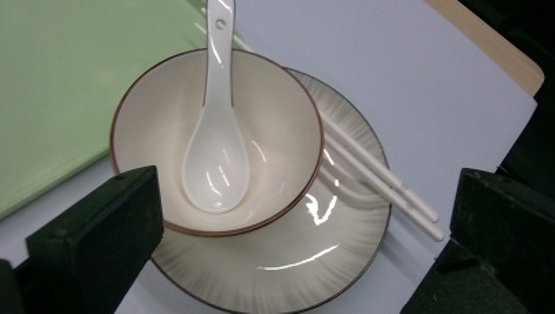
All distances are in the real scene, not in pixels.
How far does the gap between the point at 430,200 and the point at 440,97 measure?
120 millimetres

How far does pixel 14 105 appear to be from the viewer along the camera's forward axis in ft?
0.717

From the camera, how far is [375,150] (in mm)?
232

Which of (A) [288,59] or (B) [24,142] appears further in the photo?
(A) [288,59]

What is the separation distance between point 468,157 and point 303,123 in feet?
0.636

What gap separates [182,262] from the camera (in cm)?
18.5

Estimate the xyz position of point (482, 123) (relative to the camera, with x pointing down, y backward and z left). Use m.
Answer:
(-0.035, -0.306, -0.213)

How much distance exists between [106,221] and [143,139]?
0.415ft

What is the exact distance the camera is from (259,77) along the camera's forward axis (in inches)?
7.79

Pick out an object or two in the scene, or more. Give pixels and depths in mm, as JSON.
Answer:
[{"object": "white ceramic spoon", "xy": [214, 152], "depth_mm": 198}]

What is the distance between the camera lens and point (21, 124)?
0.701 feet

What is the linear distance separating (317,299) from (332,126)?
133mm

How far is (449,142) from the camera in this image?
0.940 ft

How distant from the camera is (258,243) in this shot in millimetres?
208

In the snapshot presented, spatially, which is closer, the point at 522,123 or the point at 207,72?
the point at 207,72

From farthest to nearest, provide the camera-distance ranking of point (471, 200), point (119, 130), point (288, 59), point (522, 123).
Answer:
1. point (522, 123)
2. point (288, 59)
3. point (119, 130)
4. point (471, 200)

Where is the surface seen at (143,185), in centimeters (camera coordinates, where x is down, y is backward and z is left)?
(0.7, -7.8, 3.5)

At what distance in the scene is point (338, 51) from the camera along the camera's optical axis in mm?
307
